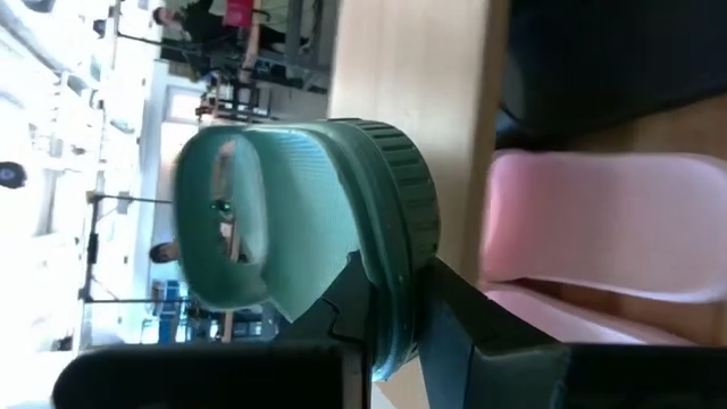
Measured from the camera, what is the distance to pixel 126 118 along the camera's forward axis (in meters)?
3.587

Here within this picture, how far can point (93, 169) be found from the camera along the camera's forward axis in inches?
139.72

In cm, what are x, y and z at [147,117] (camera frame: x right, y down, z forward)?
(-219.6, -91.0, 365.6)

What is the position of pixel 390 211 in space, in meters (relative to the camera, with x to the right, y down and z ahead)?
(0.006, 0.001, 0.089)

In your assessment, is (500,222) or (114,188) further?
(114,188)

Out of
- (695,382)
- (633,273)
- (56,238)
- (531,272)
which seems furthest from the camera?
(56,238)

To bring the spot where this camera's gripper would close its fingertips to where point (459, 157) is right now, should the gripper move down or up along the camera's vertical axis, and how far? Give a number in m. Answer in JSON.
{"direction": "up", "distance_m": 0.042}

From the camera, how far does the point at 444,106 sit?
0.177m

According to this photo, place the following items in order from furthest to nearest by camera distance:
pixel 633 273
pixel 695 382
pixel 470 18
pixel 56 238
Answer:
1. pixel 56 238
2. pixel 633 273
3. pixel 470 18
4. pixel 695 382

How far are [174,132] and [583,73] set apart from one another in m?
4.142

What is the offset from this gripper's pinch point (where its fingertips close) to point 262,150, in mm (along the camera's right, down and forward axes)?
(-54, -44, 48)

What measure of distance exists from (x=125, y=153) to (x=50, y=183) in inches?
26.92

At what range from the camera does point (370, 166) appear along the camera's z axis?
92 millimetres

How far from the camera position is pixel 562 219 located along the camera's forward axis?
23.5 cm

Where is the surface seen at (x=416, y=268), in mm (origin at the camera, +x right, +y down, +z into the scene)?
(12, 15, 91)

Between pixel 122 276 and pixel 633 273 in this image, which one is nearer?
pixel 633 273

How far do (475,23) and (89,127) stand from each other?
14.271ft

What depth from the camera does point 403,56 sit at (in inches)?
8.44

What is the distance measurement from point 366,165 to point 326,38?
3.616 meters

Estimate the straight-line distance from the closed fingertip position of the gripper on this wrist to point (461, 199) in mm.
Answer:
63

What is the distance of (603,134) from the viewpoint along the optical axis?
0.226 meters

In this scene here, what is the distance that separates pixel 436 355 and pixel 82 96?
4.446m

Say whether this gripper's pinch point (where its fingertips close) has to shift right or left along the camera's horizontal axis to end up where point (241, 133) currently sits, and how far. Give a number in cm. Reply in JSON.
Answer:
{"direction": "left", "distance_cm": 6.4}

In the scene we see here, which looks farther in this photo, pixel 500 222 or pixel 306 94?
pixel 306 94

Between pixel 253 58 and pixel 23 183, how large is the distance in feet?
7.927

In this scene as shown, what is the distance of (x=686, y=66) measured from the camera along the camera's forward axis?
0.595ft

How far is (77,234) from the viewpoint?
3.588m
